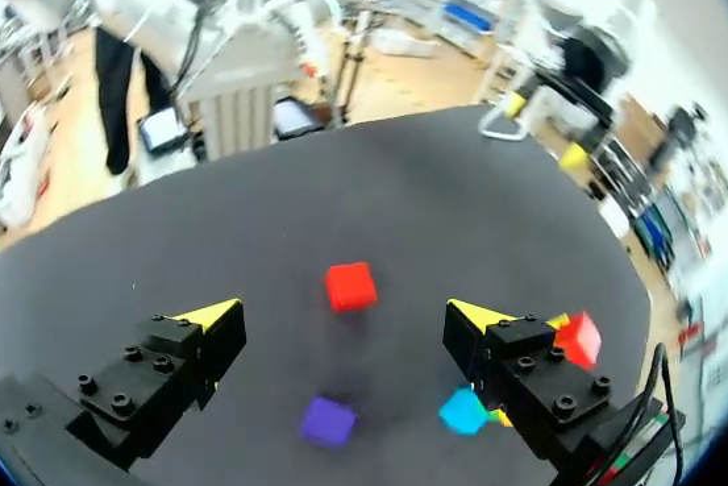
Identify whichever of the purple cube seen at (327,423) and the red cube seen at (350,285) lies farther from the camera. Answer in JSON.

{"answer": "red cube"}

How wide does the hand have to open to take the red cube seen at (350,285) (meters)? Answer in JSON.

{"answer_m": 0.036}

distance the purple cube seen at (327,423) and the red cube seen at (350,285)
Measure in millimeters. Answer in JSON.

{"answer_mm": 106}

